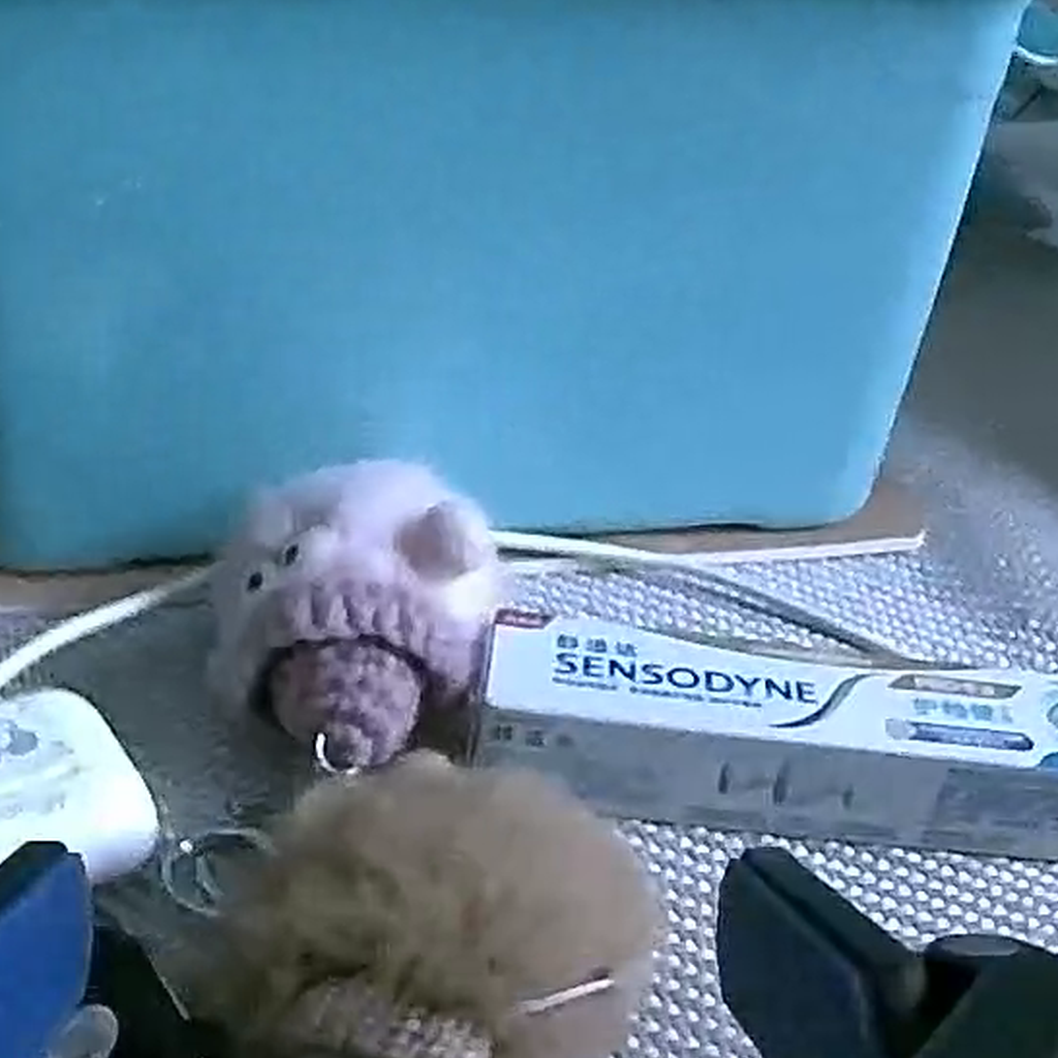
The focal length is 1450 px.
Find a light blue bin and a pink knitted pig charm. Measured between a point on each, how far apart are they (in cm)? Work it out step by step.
Light blue bin: at (533, 134), depth ~ 26.1 cm
Pink knitted pig charm: at (349, 590), depth ~ 24.6 cm
Gap in the image plane ~ 8.9 cm
Depth gap = 26.1 - 24.6 = 1.5 cm
Total distance = sqrt(gap in the image plane**2 + depth gap**2) = sqrt(8.9**2 + 1.5**2) = 9.0 cm
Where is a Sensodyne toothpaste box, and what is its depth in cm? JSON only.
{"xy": [640, 721], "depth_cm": 24.4}
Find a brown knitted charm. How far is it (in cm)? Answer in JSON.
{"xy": [436, 948], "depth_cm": 18.4}
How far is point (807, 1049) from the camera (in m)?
0.12
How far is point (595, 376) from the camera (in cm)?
29.9
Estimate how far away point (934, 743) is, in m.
0.24
